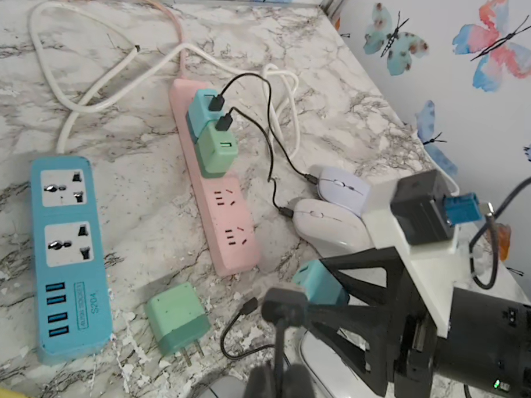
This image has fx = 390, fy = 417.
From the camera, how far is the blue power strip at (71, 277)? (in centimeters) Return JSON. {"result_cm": 30.7}
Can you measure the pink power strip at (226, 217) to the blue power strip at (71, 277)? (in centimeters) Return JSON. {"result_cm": 15.4}
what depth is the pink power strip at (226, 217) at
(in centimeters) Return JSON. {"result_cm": 41.0}
